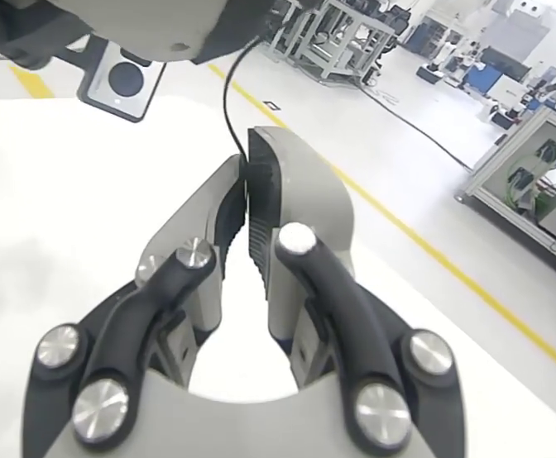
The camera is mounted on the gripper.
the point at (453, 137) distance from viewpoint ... 4.55 m.
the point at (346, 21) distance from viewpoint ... 3.90 m.
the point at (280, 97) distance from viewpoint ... 2.97 m.
